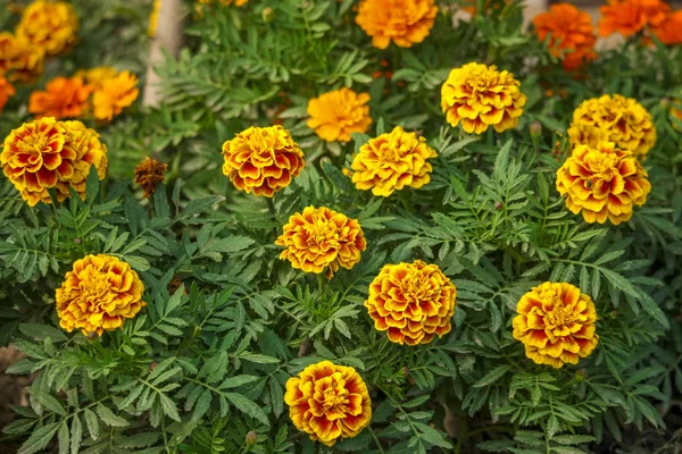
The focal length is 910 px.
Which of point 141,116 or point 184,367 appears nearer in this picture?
point 184,367

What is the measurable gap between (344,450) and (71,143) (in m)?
1.02

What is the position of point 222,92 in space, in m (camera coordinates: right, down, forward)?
(-0.42, -0.47, 3.17)

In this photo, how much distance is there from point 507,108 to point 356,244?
59 centimetres

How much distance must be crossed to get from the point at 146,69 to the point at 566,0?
2596 mm

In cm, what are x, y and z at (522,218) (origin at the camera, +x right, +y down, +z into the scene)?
(49, -2, 243)

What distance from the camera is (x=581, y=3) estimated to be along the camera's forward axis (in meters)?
5.30

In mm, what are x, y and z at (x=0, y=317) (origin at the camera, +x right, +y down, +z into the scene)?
(-917, 243, 2445)

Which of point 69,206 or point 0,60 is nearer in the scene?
point 69,206

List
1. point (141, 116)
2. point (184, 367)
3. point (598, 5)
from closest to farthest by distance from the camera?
point (184, 367)
point (141, 116)
point (598, 5)

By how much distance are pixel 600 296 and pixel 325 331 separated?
0.79 metres

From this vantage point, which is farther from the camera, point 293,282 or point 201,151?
point 201,151

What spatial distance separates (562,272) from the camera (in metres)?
2.32

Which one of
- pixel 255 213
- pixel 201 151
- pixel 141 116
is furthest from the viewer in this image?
pixel 141 116

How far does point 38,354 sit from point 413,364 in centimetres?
90

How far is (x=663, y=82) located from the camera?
3.43m

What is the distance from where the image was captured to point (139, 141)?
332 centimetres

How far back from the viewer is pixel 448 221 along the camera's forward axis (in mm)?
2330

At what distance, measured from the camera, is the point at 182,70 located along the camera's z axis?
328 cm

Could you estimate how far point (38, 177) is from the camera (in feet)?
7.32

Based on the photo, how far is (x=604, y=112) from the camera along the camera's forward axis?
2693 millimetres

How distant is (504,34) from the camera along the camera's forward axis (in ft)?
10.1

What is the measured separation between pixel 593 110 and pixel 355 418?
1260 millimetres
